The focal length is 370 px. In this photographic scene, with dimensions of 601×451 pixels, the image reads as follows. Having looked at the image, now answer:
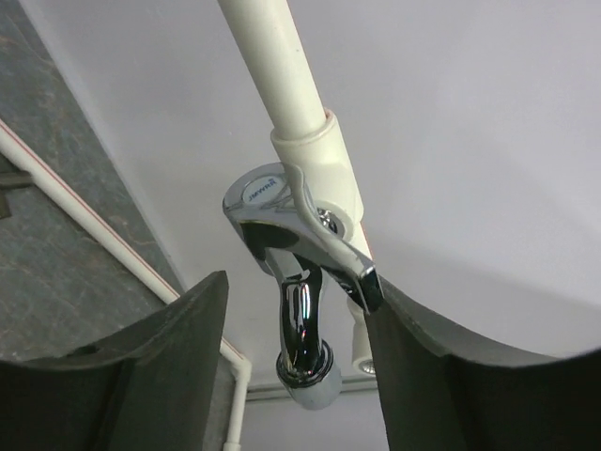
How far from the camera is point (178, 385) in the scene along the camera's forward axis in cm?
8.9

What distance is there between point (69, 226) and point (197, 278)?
0.906 ft

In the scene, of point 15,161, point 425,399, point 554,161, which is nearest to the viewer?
point 425,399

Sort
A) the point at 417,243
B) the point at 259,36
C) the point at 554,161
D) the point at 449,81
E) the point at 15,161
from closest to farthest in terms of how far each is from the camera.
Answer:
the point at 259,36 → the point at 15,161 → the point at 449,81 → the point at 554,161 → the point at 417,243

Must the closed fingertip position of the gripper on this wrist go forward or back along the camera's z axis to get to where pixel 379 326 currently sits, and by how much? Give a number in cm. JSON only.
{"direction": "back", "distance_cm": 3.3}

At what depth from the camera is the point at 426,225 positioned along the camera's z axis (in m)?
0.607

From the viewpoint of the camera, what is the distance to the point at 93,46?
1.723ft

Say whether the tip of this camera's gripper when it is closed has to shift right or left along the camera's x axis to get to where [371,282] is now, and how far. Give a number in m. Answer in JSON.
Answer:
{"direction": "right", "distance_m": 0.022}

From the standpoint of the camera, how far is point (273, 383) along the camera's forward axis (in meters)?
0.852

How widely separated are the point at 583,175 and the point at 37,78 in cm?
77.5

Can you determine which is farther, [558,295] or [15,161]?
[558,295]

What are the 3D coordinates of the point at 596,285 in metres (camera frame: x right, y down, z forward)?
(0.511, 0.101, 0.623)

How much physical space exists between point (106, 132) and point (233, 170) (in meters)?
0.207

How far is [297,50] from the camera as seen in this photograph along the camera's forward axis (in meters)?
0.149

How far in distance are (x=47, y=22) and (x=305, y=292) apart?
1.971ft

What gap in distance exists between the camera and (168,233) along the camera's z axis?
2.186 ft

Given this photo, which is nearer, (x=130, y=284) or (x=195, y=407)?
(x=195, y=407)

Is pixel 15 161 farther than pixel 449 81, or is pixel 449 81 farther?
pixel 449 81

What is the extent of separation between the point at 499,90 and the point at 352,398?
2.122 feet

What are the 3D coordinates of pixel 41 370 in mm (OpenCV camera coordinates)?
(-30, 17, 42)

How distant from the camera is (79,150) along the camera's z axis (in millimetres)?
524

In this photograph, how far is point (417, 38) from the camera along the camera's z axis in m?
0.473

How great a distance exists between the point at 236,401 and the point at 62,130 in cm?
59.0

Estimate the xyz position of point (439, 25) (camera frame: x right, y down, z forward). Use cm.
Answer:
(18.0, -25.5, 46.3)

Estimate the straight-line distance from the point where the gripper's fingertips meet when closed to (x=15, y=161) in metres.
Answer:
0.424

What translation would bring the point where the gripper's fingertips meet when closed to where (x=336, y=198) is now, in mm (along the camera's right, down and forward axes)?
(19, -33, 17)

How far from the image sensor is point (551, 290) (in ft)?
2.100
